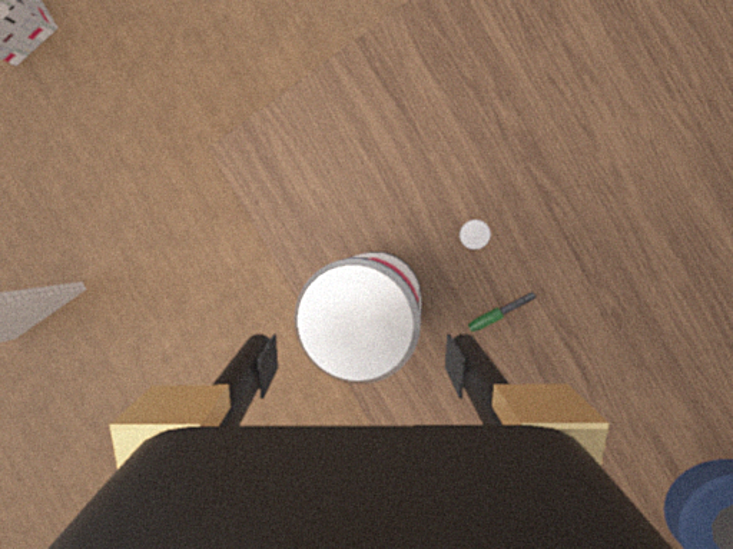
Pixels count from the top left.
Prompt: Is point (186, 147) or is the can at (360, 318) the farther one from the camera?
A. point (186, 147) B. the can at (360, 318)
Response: A.

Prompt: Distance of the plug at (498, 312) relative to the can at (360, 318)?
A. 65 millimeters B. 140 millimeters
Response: B.

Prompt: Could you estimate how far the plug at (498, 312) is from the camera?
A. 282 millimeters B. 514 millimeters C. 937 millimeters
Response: A.

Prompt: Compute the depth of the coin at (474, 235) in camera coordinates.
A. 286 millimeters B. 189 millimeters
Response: A.

